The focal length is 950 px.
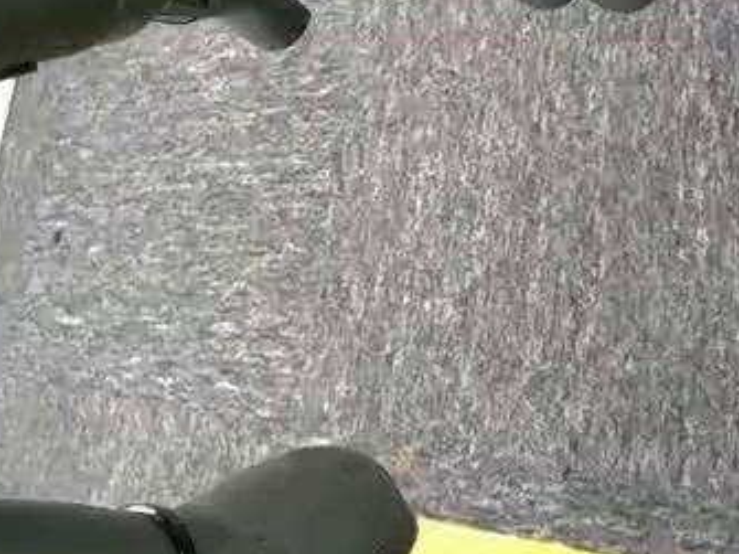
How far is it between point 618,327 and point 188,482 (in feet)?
1.44

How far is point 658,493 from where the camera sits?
0.61 metres

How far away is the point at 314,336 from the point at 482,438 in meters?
0.19

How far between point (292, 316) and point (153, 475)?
219mm

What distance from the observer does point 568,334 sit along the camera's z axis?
66.7cm

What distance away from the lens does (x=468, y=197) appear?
74.0 centimetres

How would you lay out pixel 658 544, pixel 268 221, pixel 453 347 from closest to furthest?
1. pixel 658 544
2. pixel 453 347
3. pixel 268 221

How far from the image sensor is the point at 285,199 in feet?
2.84

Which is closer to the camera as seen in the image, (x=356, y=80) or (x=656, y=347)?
(x=656, y=347)

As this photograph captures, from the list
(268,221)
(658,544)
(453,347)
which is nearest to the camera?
(658,544)

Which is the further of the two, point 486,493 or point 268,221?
point 268,221

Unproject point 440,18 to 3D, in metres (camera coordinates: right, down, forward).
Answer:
(0.061, -0.219, 0.788)

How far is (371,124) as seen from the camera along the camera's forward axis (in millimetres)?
816

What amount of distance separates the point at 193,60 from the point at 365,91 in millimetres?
245

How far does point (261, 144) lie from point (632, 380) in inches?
16.99

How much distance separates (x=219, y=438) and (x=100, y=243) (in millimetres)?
283

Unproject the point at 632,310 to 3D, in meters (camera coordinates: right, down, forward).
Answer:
(0.180, 0.022, 0.639)

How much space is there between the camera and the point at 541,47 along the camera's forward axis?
719mm

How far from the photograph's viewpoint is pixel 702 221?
618 mm

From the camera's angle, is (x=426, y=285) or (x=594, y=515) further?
(x=426, y=285)

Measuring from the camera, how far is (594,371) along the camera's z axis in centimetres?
64.9

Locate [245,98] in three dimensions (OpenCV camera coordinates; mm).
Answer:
(-119, -175, 921)

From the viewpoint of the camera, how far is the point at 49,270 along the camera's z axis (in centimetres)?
107.7
